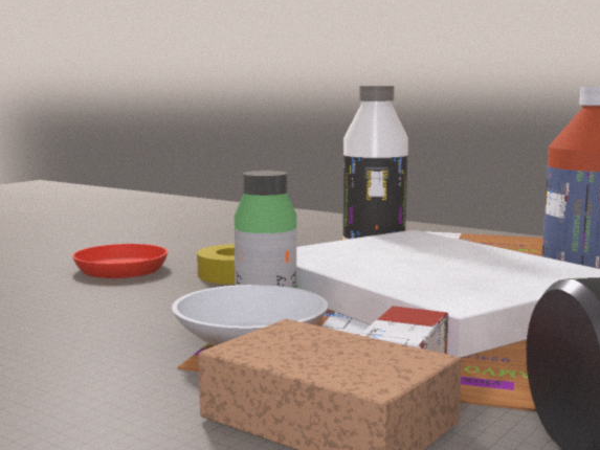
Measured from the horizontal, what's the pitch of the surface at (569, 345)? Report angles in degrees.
90 deg

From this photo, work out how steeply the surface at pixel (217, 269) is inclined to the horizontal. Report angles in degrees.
90 deg

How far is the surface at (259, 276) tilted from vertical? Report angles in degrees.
0 deg

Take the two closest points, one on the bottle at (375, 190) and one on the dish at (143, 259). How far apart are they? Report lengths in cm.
16 cm

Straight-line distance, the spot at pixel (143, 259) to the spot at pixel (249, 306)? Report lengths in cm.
21 cm

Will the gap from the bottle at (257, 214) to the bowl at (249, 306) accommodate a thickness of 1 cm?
Yes

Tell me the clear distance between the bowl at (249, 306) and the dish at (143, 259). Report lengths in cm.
15 cm

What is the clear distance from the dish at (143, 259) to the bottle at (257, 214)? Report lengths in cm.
11 cm

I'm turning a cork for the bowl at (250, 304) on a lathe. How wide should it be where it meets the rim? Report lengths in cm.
9 cm

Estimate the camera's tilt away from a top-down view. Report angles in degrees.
80 deg

